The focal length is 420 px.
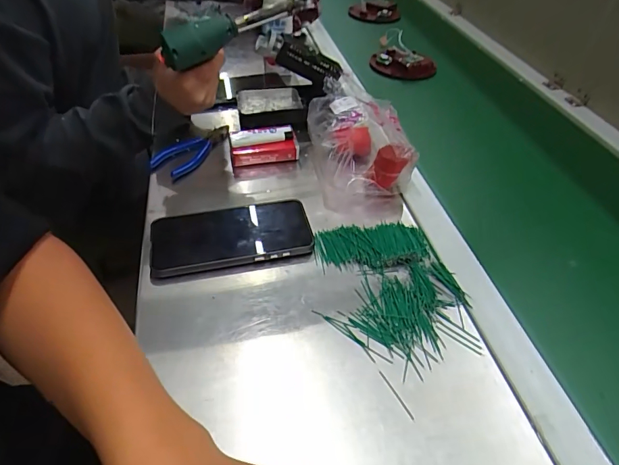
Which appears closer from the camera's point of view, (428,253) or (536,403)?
(536,403)

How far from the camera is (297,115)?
59.9 cm

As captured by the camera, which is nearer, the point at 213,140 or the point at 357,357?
the point at 357,357

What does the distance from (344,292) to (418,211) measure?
156 millimetres

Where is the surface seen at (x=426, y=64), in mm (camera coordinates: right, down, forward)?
(207, -296, 738)

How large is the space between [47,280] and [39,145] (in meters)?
0.359

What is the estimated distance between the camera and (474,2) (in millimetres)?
1194

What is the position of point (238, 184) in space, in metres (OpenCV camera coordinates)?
(-0.113, -0.077, 0.666)

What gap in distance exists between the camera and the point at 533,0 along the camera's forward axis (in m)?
1.259

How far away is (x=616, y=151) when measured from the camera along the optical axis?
26.44 inches

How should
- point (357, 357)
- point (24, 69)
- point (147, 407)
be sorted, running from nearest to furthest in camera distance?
point (147, 407), point (357, 357), point (24, 69)

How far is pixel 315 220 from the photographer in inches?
21.84

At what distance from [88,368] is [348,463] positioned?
18.5cm

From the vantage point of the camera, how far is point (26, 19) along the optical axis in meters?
0.473

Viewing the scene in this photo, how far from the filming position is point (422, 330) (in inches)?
14.65

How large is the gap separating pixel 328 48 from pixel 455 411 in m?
0.785

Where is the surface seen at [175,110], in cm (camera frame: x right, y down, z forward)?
(-19.0, -17.3, 59.2)

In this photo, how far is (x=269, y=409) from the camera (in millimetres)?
323

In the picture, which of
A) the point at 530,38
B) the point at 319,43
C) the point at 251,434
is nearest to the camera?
the point at 251,434

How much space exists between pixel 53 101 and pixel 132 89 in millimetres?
113

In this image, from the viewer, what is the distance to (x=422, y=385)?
0.340 m

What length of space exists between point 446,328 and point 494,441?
9.7 centimetres

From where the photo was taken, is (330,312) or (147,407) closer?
(147,407)
